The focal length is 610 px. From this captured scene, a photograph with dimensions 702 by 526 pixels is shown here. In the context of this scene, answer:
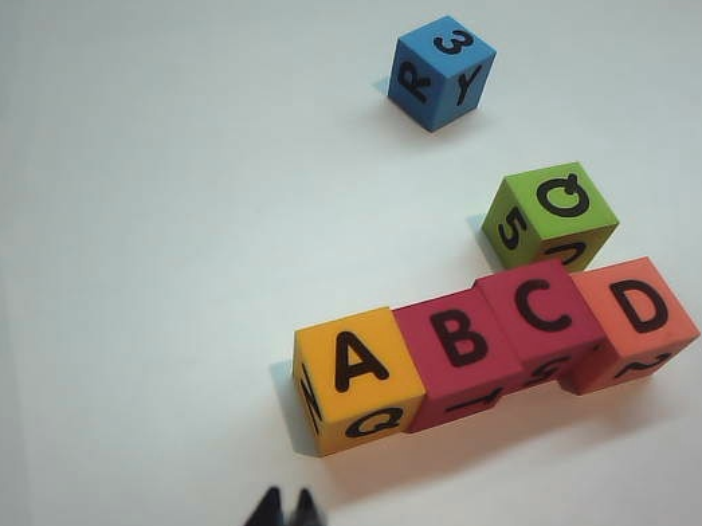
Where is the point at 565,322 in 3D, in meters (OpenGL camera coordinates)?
(0.110, -0.031, -0.313)

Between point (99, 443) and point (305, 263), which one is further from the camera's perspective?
point (305, 263)

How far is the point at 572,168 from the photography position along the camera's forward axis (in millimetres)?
375

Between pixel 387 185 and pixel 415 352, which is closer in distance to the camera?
pixel 415 352

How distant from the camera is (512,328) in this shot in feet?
1.011

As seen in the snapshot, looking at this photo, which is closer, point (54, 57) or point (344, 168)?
point (344, 168)

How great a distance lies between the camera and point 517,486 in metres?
0.314

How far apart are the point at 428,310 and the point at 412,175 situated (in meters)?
0.147

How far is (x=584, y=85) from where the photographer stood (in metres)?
0.500

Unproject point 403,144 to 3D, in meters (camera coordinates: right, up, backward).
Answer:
(0.038, 0.086, -0.444)

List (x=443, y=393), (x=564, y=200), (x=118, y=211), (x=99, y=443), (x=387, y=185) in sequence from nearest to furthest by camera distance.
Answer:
(x=443, y=393) < (x=99, y=443) < (x=564, y=200) < (x=118, y=211) < (x=387, y=185)

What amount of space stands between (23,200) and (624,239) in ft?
1.286

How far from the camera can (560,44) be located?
1.733ft

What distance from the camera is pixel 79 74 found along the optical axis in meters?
0.452

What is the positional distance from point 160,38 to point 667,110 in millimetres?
407

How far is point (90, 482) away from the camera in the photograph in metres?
0.295

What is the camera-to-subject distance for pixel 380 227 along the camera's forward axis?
0.399m

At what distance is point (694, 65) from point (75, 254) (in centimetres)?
51.6

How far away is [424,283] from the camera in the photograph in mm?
378

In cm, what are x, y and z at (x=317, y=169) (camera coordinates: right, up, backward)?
(-2.3, 6.5, -42.2)

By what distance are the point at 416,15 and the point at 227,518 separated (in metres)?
0.430

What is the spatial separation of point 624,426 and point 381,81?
301 millimetres

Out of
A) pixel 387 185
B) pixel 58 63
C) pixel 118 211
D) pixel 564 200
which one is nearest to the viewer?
pixel 564 200
